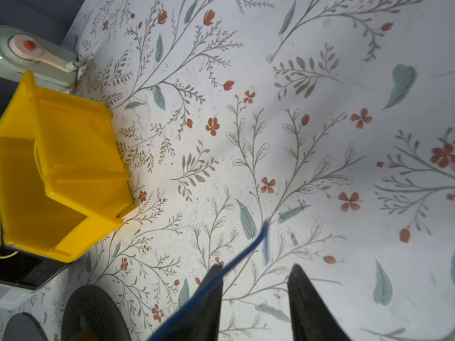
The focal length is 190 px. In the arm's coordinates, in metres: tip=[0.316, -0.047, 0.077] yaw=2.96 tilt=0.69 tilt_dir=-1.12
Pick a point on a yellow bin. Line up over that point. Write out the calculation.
Yellow bin: pixel (65, 200)
Going straight down, the gripper lands at: (290, 239)
Error right in the image: about -0.193 m
Error up in the image: about 0.028 m
Image right, in the arm's axes = (cos(yaw), sin(yaw)) = (cos(2.96), sin(2.96)) = (-0.984, 0.181)
Image up, in the arm's axes = (-sin(yaw), cos(yaw)) = (-0.181, -0.984)
Move = error right * image right + error up * image up = -0.193 * (-0.984, 0.181) + 0.028 * (-0.181, -0.984) = (0.185, -0.062) m
New position = tip + move = (0.316, -0.047) + (0.185, -0.062) = (0.501, -0.109) m
Distance to move = sqrt(0.185^2 + (-0.062)^2) = 0.195 m
Lined up to begin with (within 0.02 m)? 0.195 >= 0.02, so no
